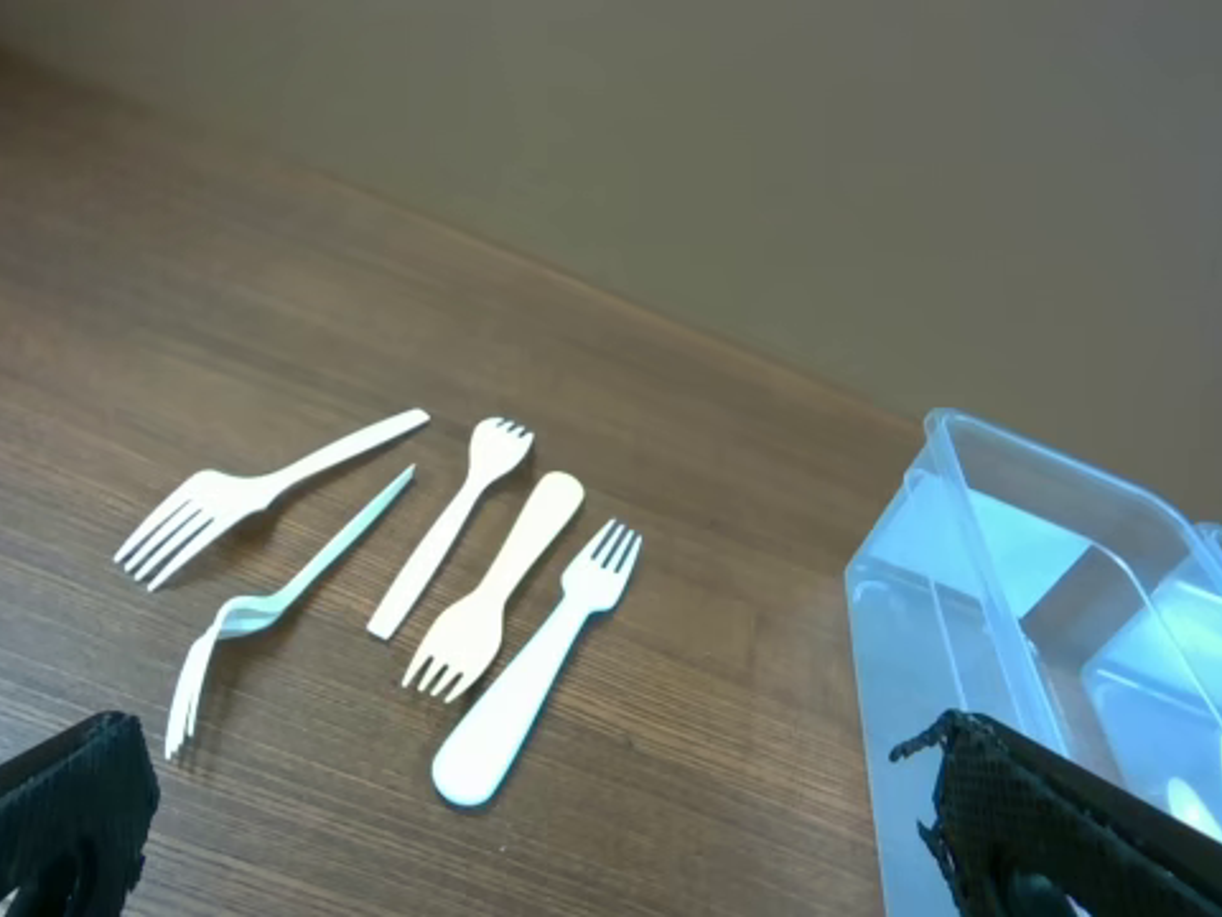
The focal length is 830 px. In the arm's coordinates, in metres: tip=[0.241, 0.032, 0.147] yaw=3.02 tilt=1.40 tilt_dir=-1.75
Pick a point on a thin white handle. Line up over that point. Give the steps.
Thin white handle: at (477, 755)
Going straight down, the gripper lands: below the picture
Offset right in the picture ≈ 0.029 m
Offset up in the picture ≈ 0.106 m
Picture right, in the arm's axes = (cos(yaw), sin(yaw)) = (cos(3.02), sin(3.02)) = (-0.993, 0.121)
Picture up, in the arm's axes = (-sin(yaw), cos(yaw)) = (-0.121, -0.993)
Move = offset right × picture right + offset up × picture up = 0.029 × (-0.993, 0.121) + 0.106 × (-0.121, -0.993) = (-0.042, -0.102) m
New position = tip + move = (0.241, 0.032) + (-0.042, -0.102) = (0.199, -0.070) m
Length of the move = √((-0.042)² + (-0.102)²) = 0.110 m
Already lined up (within 0.02 m)? 0.110 ≥ 0.02, so no
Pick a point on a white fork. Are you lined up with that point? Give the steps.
White fork: at (217, 497)
Going straight down, the gripper lands: below the picture
Offset right in the picture ≈ -0.082 m
Offset up in the picture ≈ 0.186 m
Picture right, in the arm's axes = (cos(yaw), sin(yaw)) = (cos(3.02), sin(3.02)) = (-0.993, 0.121)
Picture up, in the arm's axes = (-sin(yaw), cos(yaw)) = (-0.121, -0.993)
Move = offset right × picture right + offset up × picture up = -0.082 × (-0.993, 0.121) + 0.186 × (-0.121, -0.993) = (0.059, -0.195) m
New position = tip + move = (0.241, 0.032) + (0.059, -0.195) = (0.300, -0.163) m
Length of the move = √(0.059² + (-0.195)²) = 0.204 m
Lined up (within 0.02 m)? 0.204 ≥ 0.02, so no
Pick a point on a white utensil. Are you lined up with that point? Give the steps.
White utensil: at (459, 645)
Going straight down, the gripper lands: below the picture
Offset right in the picture ≈ 0.019 m
Offset up in the picture ≈ 0.150 m
Picture right, in the arm's axes = (cos(yaw), sin(yaw)) = (cos(3.02), sin(3.02)) = (-0.993, 0.121)
Picture up, in the arm's axes = (-sin(yaw), cos(yaw)) = (-0.121, -0.993)
Move = offset right × picture right + offset up × picture up = 0.019 × (-0.993, 0.121) + 0.150 × (-0.121, -0.993) = (-0.037, -0.147) m
New position = tip + move = (0.241, 0.032) + (-0.037, -0.147) = (0.204, -0.115) m
Length of the move = √((-0.037)² + (-0.147)²) = 0.152 m
Lined up (within 0.02 m)? 0.152 ≥ 0.02, so no
